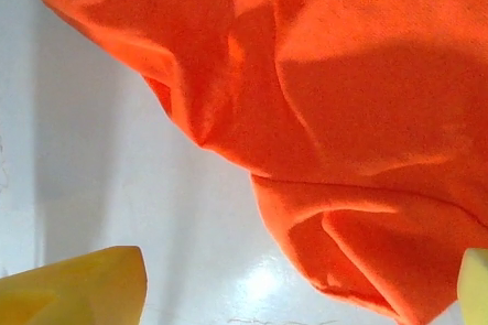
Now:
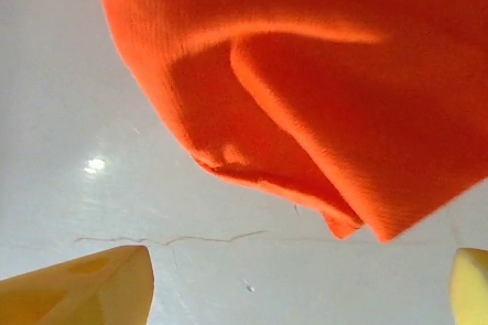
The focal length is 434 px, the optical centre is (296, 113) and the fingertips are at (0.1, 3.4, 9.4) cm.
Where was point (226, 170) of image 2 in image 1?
[329, 290]
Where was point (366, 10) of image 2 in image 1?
[378, 193]
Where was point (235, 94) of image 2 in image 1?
[326, 245]
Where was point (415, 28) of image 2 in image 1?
[413, 201]
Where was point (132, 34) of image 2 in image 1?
[271, 217]
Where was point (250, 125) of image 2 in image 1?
[339, 262]
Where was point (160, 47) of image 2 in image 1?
[283, 223]
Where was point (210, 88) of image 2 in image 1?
[311, 242]
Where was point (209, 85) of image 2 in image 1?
[311, 241]
